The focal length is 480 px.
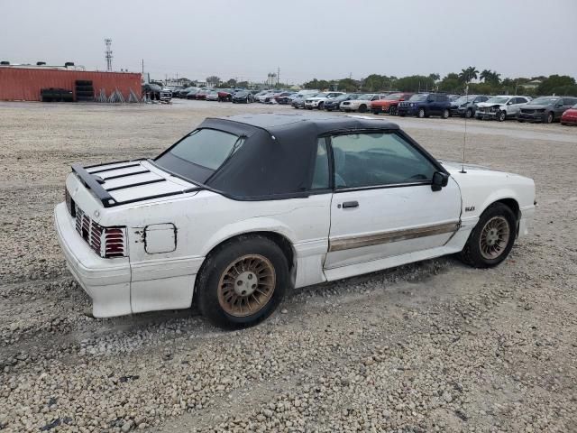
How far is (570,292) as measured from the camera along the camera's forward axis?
4336 millimetres

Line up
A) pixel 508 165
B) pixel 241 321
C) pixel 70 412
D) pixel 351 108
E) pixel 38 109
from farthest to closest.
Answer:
pixel 351 108 → pixel 38 109 → pixel 508 165 → pixel 241 321 → pixel 70 412

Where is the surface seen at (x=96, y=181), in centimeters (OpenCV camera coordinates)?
(-138, -25, 346)

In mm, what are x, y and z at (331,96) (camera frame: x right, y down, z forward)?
(3307, -9226, 37375)

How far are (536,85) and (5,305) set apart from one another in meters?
82.9

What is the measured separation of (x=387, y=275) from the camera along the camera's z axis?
4.53 meters

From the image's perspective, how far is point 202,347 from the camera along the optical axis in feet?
10.6

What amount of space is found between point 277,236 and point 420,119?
2629cm

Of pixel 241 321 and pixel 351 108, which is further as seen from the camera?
pixel 351 108

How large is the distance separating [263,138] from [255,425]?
6.44 ft

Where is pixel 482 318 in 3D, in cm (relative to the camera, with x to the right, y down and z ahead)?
(153, 80, 380)

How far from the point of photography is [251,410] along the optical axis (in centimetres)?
267

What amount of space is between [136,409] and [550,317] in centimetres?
317

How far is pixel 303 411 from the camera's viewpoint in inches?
106

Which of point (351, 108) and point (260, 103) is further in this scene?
point (260, 103)

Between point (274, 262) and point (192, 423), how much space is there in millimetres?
1235

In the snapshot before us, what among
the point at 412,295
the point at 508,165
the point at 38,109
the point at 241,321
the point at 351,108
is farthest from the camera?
the point at 351,108

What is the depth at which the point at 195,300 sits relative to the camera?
3359 millimetres

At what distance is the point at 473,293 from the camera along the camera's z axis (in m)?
4.24

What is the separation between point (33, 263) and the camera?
4.40m

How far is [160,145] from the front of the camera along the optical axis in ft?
41.1

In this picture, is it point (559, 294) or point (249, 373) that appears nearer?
point (249, 373)

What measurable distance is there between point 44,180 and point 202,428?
21.7 ft
